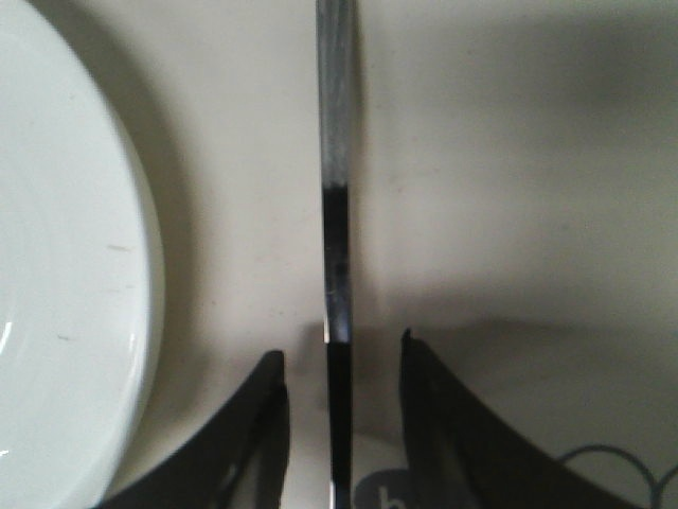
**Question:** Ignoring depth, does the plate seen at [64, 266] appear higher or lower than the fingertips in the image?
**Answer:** Higher

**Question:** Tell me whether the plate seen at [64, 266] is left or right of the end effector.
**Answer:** Left

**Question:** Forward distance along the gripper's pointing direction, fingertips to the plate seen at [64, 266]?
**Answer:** 37 mm

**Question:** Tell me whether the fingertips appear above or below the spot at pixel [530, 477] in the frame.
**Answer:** Above

